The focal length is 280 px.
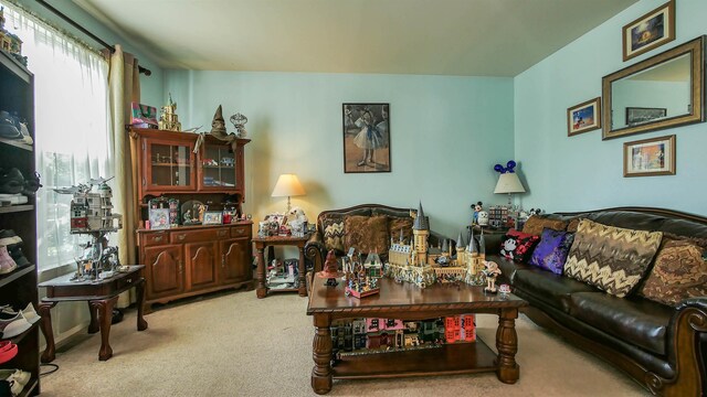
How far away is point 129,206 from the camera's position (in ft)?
9.34

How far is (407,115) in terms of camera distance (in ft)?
13.0

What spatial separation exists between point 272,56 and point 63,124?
202 cm

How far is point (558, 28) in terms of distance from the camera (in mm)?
2818

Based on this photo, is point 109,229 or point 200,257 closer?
point 109,229

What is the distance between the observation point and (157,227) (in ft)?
9.33

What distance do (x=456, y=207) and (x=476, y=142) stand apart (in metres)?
0.97

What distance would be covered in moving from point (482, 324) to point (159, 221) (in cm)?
322

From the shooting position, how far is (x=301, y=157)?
12.6 ft

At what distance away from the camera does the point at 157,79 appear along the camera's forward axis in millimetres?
3500

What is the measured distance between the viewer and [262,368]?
1.87 m

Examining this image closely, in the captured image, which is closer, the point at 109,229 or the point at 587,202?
the point at 109,229

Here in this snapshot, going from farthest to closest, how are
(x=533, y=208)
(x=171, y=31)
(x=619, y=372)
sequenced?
(x=533, y=208) → (x=171, y=31) → (x=619, y=372)

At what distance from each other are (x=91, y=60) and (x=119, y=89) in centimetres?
29

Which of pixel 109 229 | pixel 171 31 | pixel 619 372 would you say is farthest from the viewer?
pixel 171 31

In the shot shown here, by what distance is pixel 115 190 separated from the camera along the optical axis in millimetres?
2727

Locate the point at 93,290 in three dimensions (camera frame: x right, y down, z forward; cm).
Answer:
(-182, 64, 199)

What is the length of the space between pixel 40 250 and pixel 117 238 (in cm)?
65

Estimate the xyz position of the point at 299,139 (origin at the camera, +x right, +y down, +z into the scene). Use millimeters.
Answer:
(-720, -794, 3826)

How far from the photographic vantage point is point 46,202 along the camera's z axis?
2.13 metres

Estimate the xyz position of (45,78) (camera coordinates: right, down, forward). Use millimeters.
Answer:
(-2318, -903, 2146)

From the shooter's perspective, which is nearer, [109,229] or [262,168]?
[109,229]

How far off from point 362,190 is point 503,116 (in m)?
2.27
